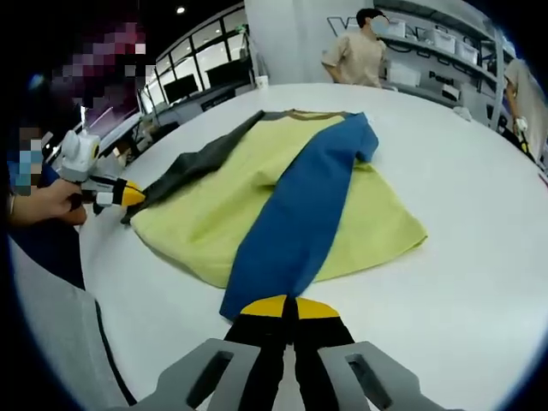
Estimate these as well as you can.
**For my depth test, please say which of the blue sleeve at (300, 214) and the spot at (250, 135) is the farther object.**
the spot at (250, 135)

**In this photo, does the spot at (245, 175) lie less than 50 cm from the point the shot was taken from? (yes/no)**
yes

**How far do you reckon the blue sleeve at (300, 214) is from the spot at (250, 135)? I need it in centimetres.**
approx. 23.9 cm

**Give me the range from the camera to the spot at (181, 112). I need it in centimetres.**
approx. 184.8 cm

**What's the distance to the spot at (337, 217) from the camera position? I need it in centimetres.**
approx. 16.0 cm

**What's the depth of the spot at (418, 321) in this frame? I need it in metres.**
approx. 0.089 m

